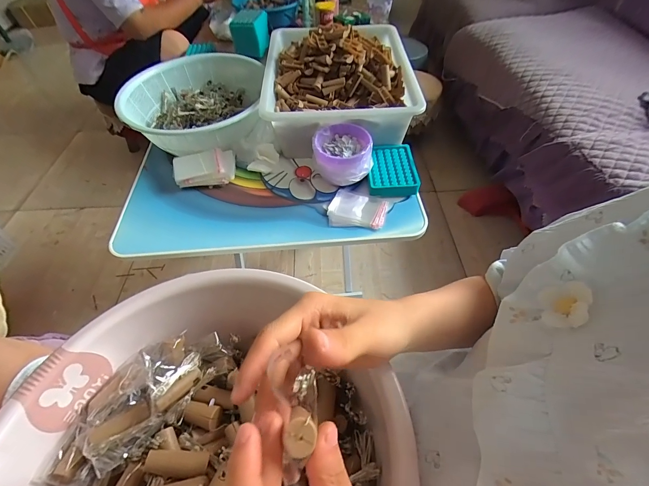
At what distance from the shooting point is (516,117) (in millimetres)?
973

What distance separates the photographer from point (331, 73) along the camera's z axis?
2.314ft

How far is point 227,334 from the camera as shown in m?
0.382

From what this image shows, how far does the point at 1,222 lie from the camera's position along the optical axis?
1281 mm

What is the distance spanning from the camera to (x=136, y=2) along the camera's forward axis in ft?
3.283

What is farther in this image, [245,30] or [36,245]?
[36,245]

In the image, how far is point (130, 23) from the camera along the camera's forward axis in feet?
3.394

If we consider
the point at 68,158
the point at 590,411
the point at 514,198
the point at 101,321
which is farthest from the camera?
the point at 68,158

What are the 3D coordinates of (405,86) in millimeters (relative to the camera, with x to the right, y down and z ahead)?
(168, -326, 671)

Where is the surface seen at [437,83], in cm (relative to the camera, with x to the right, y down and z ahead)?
(54.7, -77.2, 156.1)

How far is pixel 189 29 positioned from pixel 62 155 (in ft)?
2.520

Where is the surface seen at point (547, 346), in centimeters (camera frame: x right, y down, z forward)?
(14.7, 6.8, 21.4)

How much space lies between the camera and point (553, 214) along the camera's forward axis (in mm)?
795

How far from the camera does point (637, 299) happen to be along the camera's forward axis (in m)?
0.194

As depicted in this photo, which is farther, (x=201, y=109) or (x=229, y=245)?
(x=201, y=109)

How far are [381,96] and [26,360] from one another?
0.740m

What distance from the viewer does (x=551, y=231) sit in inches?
11.38

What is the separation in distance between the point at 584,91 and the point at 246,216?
0.976 metres

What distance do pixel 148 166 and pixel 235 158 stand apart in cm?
19.8

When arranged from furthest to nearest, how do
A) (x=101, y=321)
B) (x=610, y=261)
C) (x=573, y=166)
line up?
(x=573, y=166) → (x=101, y=321) → (x=610, y=261)

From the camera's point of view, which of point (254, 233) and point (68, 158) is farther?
point (68, 158)

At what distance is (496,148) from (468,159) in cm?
11.9

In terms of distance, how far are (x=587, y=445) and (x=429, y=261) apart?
981 millimetres
